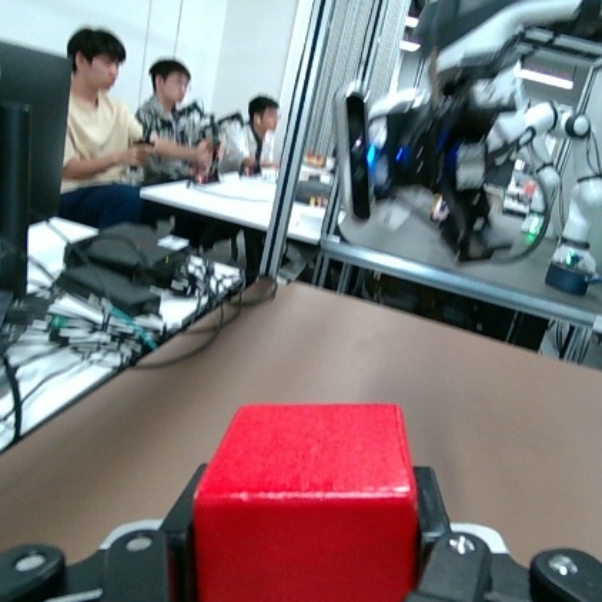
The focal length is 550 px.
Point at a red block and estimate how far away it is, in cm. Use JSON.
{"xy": [305, 504], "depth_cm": 11.5}
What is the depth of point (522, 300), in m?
2.00
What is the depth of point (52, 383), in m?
0.75
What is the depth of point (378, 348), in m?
1.15
